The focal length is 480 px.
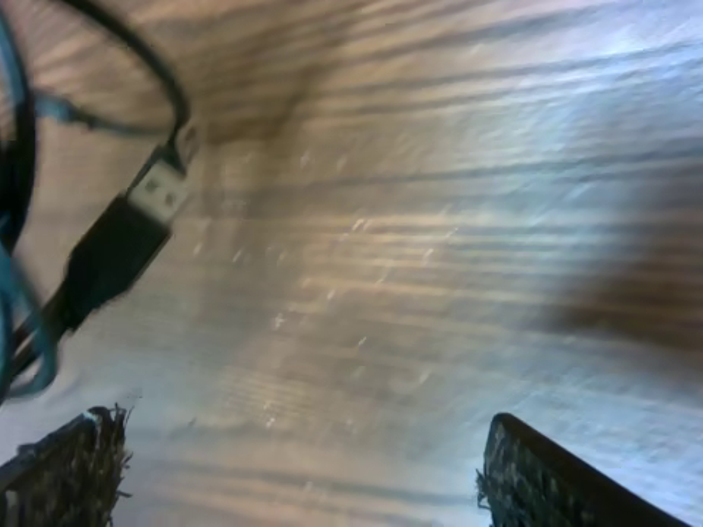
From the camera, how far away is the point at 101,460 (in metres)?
0.080

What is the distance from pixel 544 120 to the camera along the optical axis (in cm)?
11.9

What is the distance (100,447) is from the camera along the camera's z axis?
8.0 centimetres

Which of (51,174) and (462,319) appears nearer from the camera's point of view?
(462,319)

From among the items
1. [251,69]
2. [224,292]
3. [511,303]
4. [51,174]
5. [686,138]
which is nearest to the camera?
[686,138]

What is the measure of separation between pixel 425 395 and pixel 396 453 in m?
0.024

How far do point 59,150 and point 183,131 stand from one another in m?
0.091

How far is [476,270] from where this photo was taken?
5.25 inches

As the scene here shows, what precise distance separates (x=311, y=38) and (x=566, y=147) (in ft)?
0.265

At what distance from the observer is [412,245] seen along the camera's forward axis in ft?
0.463

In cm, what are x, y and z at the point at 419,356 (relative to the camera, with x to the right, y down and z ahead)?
(2.0, 2.8, 14.6)

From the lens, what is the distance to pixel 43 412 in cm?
27.6

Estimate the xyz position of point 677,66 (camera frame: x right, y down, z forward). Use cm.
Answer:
(6.8, -4.2, 10.6)

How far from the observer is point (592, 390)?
12.4 centimetres

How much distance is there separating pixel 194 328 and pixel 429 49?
0.452ft

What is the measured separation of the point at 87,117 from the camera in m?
0.208

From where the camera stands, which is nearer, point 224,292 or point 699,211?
point 699,211
